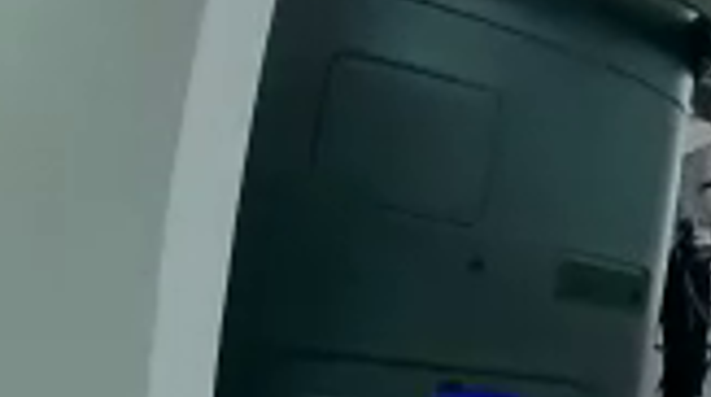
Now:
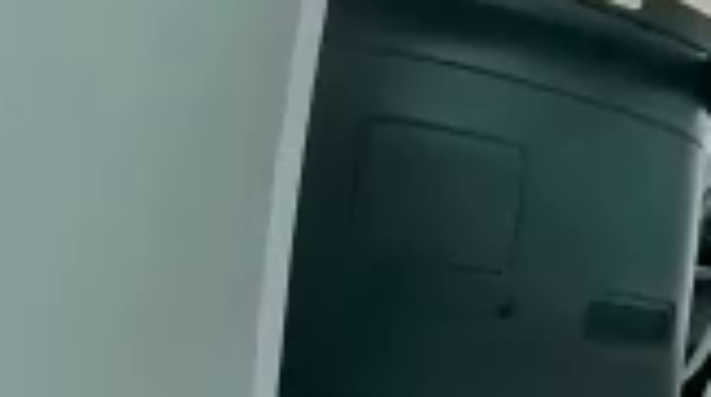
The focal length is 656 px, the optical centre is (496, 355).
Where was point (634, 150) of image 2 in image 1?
[616, 107]
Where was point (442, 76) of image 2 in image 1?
[417, 15]
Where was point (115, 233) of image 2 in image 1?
[15, 73]
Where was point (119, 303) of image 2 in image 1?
[13, 156]
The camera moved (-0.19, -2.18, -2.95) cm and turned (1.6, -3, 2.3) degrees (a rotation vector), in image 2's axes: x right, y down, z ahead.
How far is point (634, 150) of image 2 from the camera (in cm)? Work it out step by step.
Match in image 1: (616, 107)
Lens distortion: too large to triangulate
Depth by eye ≈ 64.1 cm
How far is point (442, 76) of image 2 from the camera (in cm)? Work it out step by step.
Match in image 1: (417, 15)
Lens distortion: too large to triangulate
Depth by eye ≈ 55.5 cm
